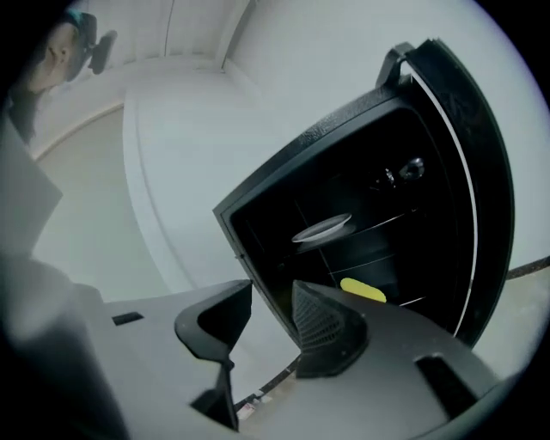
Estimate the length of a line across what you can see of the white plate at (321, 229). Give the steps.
Real span ≈ 15.7 cm
Edges: (296, 242), (350, 215)
Apparent span = √((350 - 296)² + (242 - 215)²) = 60 px
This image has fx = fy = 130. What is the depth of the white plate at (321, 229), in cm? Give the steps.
Depth = focal length · real span / apparent span = 130 · 15.7 / 60 = 34.0 cm
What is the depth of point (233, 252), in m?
0.62
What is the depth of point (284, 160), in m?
0.16
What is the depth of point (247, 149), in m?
0.80
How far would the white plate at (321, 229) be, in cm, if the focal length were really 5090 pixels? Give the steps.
Depth = focal length · real span / apparent span = 5090 · 15.7 / 60 = 1331.9 cm
